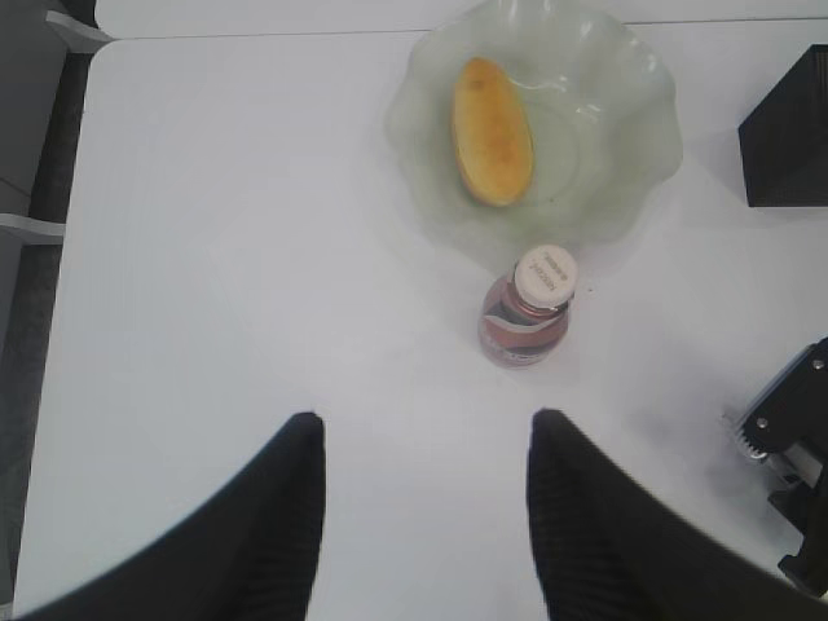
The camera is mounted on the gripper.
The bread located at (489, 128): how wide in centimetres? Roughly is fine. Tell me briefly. roughly 5 centimetres
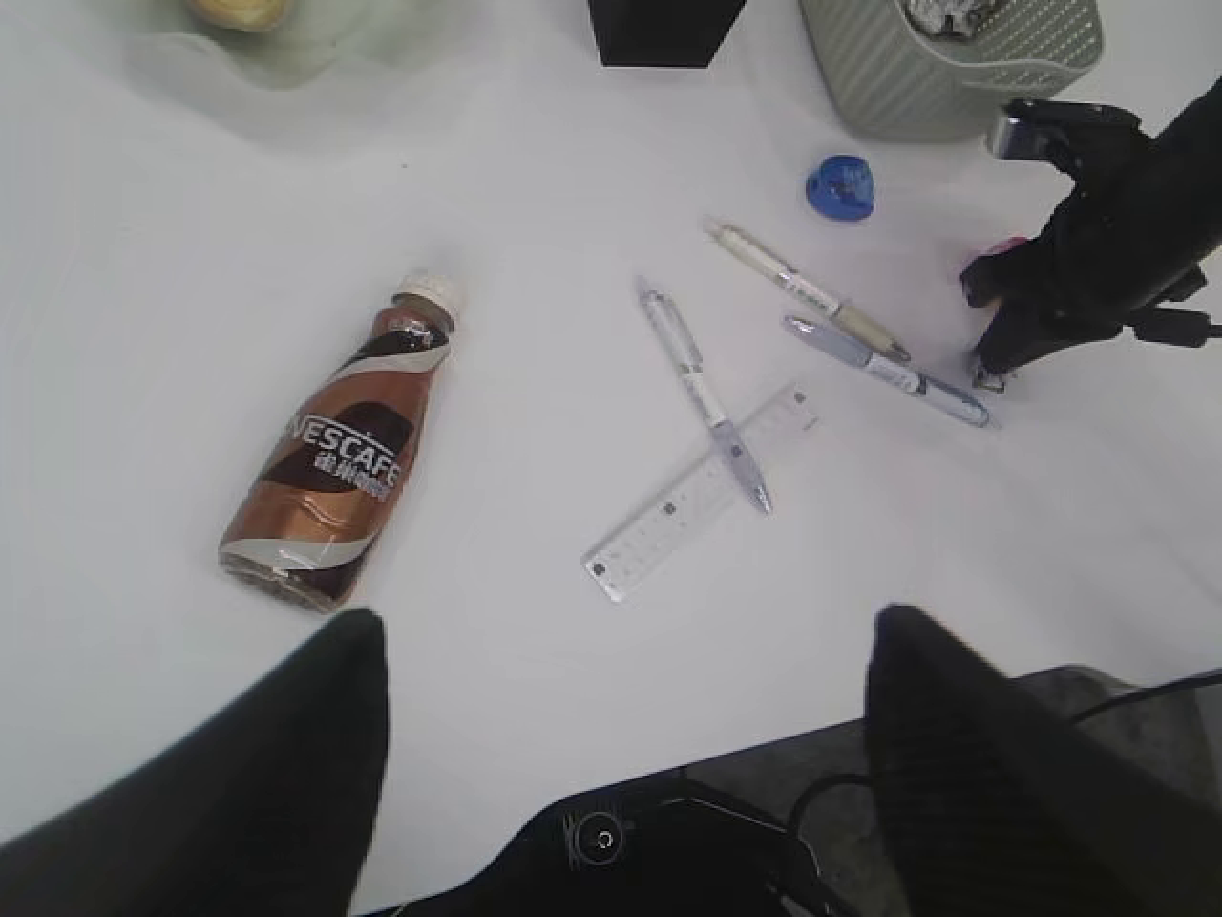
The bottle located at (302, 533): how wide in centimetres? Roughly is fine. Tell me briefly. roughly 5 centimetres
